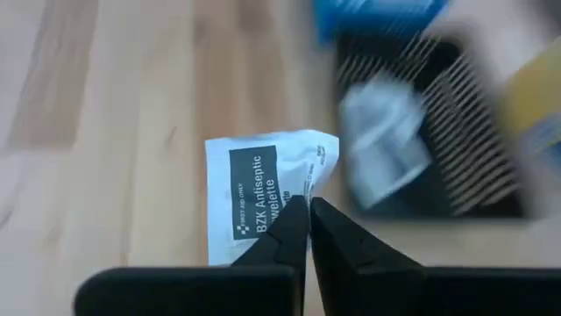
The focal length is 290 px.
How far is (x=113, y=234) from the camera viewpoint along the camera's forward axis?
18.3 cm

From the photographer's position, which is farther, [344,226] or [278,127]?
[278,127]

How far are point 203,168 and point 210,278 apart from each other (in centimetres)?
17.8

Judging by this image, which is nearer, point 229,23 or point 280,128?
point 280,128

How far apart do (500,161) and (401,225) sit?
80mm

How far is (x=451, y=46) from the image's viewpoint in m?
0.22

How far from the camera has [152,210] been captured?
0.628ft

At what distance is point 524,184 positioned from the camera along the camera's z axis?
0.21m

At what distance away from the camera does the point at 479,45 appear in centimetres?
28.4

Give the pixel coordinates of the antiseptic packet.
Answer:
(264, 197)

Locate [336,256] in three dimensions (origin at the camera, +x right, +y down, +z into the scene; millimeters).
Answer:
(13, 24, 70)

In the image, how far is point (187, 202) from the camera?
19.6cm

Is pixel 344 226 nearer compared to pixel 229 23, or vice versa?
pixel 344 226

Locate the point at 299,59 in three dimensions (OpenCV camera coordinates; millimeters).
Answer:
(16, -91, 257)

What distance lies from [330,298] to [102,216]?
172mm

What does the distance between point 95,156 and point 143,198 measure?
5.0 centimetres

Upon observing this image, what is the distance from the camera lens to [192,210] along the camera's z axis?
194mm

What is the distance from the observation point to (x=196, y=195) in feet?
0.65
